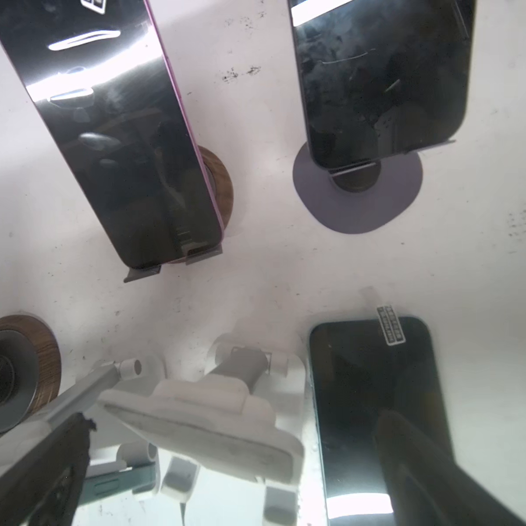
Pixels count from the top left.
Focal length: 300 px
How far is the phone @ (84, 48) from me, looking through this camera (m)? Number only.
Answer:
0.138
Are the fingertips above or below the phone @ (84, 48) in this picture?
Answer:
below
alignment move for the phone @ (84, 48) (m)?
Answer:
left 0.069 / up 0.108
